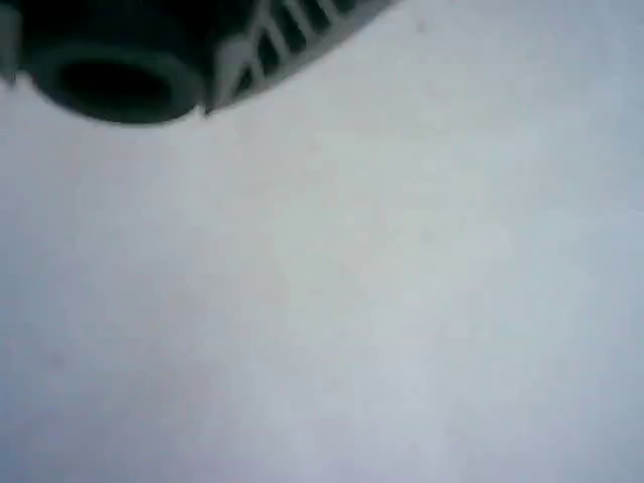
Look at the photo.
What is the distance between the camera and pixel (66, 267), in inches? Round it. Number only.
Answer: 7
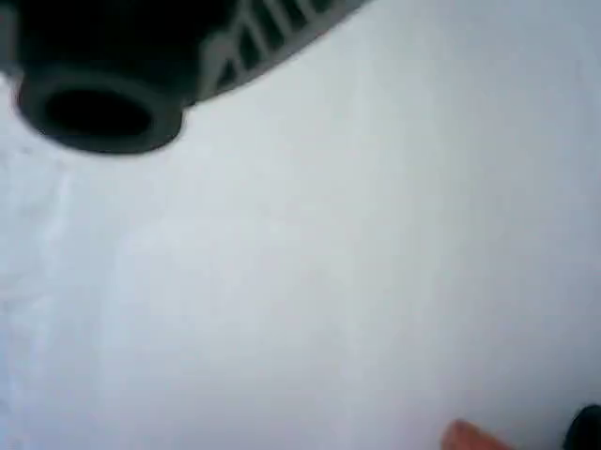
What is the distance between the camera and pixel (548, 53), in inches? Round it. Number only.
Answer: 8
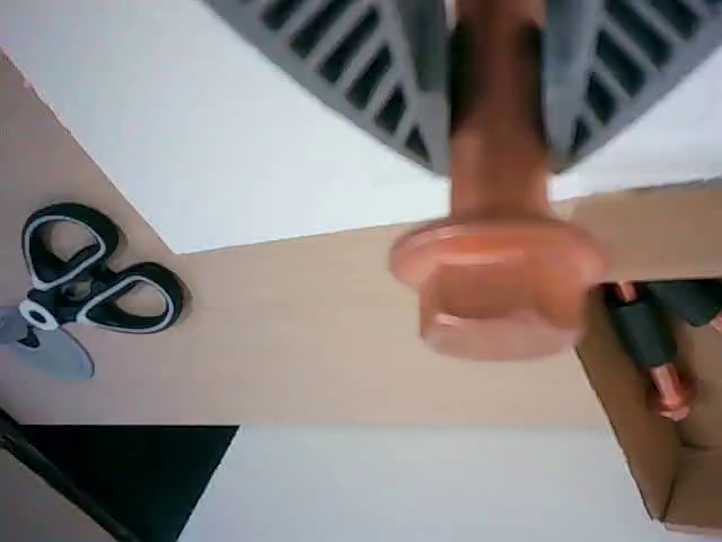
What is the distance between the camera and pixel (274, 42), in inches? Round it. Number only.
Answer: 3
